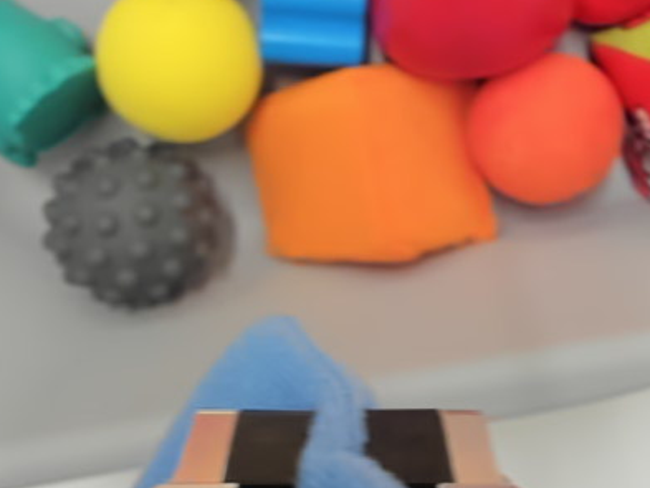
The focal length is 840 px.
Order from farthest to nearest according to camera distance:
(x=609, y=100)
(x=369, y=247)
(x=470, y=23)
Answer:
(x=369, y=247)
(x=609, y=100)
(x=470, y=23)

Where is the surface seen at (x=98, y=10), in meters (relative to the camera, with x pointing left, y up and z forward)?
(0.094, 0.098, 0.354)

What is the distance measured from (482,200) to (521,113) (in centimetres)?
4.7

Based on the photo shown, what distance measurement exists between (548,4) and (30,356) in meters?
0.232

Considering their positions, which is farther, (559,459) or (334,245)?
(559,459)

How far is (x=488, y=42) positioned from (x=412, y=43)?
1.05 inches

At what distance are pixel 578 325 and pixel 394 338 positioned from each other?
65 mm

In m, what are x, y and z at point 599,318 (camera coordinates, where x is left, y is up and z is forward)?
(-0.095, -0.026, 0.286)

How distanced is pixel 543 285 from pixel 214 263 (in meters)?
0.139

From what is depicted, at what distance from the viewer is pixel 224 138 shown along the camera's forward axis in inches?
14.46

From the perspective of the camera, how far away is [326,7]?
1.051 feet

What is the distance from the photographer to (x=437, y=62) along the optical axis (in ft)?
0.979

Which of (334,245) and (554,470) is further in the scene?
(554,470)

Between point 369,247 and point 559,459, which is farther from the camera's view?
point 559,459

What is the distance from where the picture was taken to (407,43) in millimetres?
295

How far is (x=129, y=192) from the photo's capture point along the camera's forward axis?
1.051 feet

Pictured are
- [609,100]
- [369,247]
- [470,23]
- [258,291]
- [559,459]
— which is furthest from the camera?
[559,459]

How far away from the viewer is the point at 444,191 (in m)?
0.335

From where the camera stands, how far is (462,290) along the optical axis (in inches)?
12.66

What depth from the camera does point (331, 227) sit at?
33.9cm

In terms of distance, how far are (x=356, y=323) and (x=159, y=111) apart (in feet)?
0.354

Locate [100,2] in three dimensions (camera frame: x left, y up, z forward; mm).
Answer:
(93, 101, 353)

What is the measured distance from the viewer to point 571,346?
0.276m
